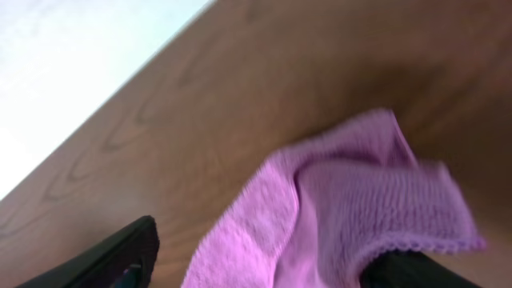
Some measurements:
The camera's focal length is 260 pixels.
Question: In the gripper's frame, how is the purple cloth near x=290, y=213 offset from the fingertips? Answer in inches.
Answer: Right by 1.3 in, down by 3.2 in, forward by 4.4 in.

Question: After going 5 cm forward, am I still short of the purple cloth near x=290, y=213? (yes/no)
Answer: Yes.

